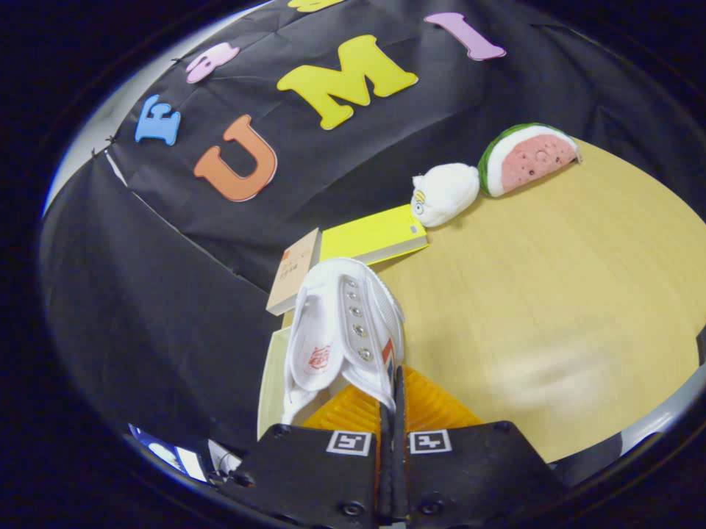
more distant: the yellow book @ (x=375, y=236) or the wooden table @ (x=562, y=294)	yellow book
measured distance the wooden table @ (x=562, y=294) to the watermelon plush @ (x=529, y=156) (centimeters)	36
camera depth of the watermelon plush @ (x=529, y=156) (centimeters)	37
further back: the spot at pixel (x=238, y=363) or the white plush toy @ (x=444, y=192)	spot at pixel (x=238, y=363)
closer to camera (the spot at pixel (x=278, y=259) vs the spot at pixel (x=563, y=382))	spot at pixel (x=563, y=382)
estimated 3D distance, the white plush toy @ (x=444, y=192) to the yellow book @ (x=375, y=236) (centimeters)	21
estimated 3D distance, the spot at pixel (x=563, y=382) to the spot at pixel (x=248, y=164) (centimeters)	104
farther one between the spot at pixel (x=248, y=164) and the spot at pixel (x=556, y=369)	spot at pixel (x=248, y=164)
